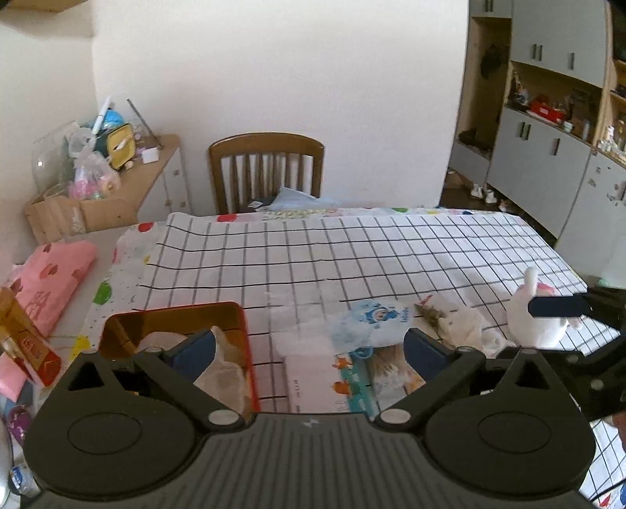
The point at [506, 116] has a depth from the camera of 193.8 centimeters.
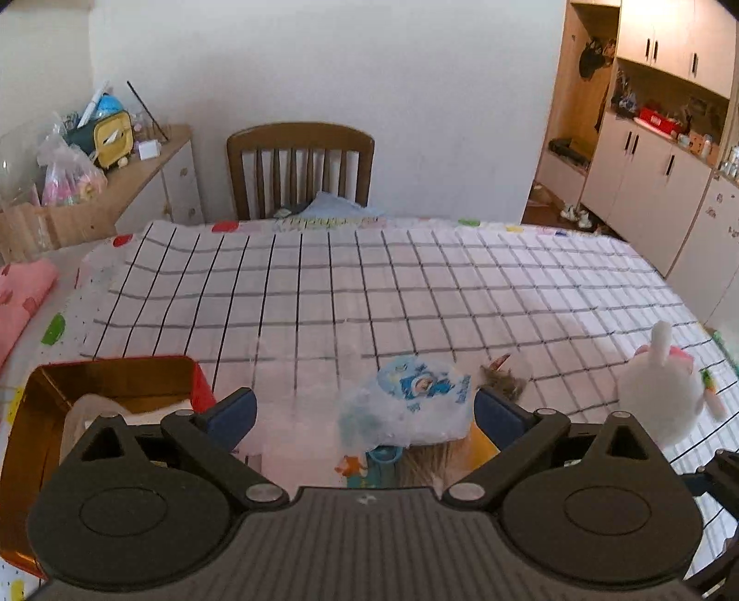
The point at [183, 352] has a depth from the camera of 31.3 centimeters.
